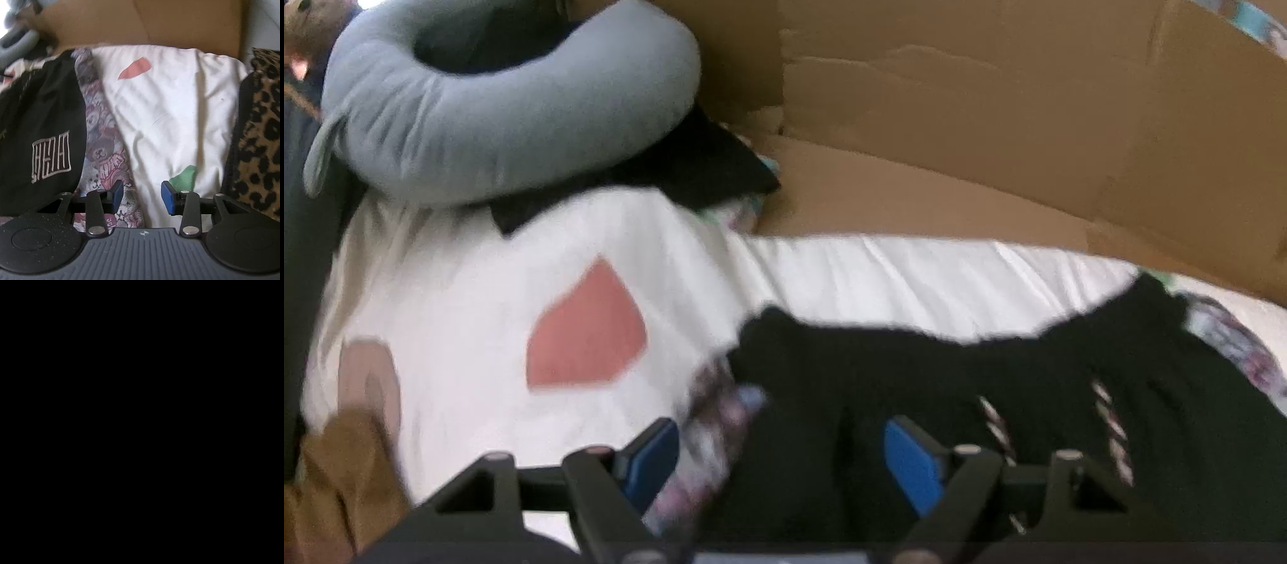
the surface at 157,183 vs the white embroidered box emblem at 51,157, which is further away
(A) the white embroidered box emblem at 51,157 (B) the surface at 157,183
A
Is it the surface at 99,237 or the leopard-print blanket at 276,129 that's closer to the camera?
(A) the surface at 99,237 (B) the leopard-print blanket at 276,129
A
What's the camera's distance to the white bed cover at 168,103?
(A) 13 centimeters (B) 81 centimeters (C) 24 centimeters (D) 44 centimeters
C
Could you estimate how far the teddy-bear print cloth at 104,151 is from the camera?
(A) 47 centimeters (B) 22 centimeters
B
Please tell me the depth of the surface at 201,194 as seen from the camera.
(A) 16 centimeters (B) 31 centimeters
A
